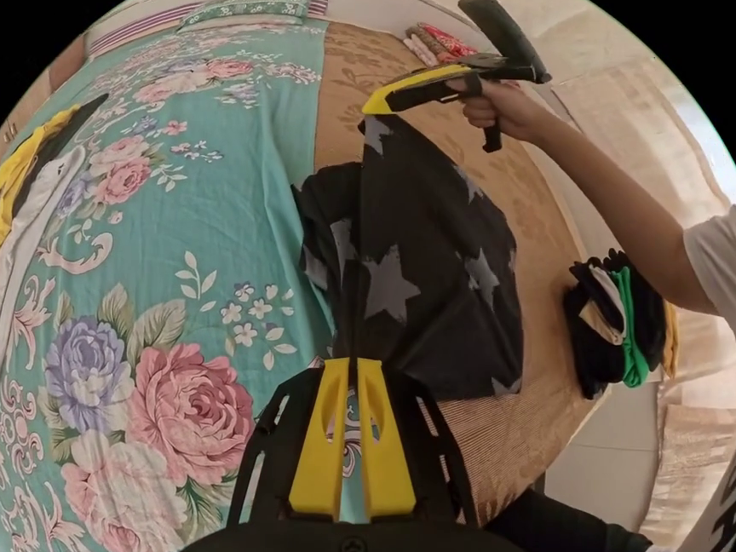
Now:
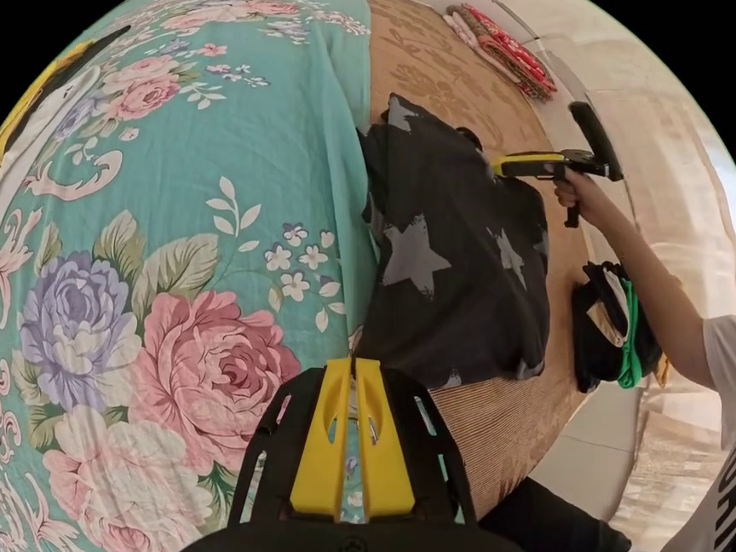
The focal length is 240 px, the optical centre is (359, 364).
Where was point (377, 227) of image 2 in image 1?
[316, 273]
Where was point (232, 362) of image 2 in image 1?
[198, 397]
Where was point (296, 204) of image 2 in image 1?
[244, 265]
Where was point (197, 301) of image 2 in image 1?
[171, 352]
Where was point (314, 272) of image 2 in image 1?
[261, 321]
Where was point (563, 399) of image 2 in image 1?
[563, 409]
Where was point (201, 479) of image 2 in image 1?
[178, 489]
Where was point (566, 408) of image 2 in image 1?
[568, 419]
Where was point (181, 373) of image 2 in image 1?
[162, 406]
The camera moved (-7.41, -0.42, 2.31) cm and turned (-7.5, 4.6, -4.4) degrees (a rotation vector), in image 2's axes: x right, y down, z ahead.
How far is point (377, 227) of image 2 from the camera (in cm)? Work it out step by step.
In image 1: (316, 273)
Lens distortion: too large to triangulate
Depth by eye ≈ 19.7 cm
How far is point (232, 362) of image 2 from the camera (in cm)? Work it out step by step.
In image 1: (198, 397)
Lens distortion: too large to triangulate
Depth by eye ≈ 16.0 cm
